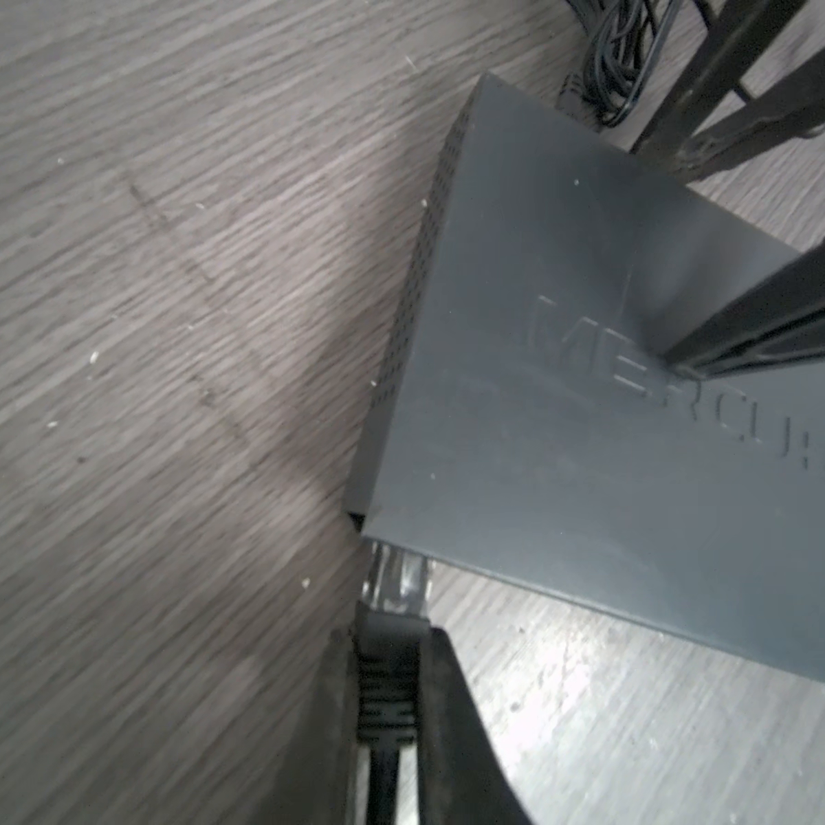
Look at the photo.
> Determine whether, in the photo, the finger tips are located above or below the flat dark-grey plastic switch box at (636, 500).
Below
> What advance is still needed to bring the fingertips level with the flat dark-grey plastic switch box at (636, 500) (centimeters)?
Roughly 1.9 cm
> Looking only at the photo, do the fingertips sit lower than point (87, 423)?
Yes
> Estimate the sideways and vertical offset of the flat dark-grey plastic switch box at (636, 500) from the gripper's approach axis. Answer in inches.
Right by 2.2 in; up by 0.9 in
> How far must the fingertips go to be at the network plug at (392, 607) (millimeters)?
Roughly 14 mm
